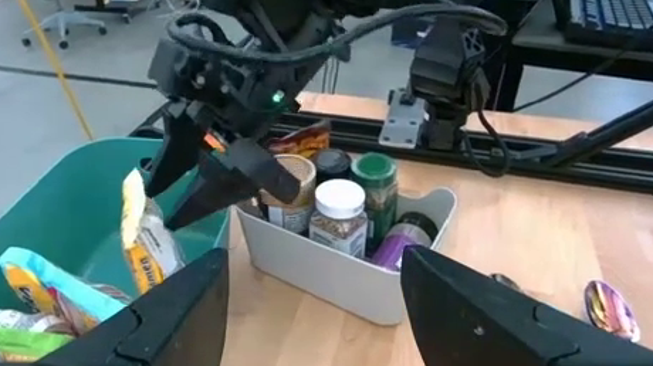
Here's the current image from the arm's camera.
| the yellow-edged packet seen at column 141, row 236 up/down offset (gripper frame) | down by 107 mm |
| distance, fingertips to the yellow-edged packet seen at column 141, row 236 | 272 mm |
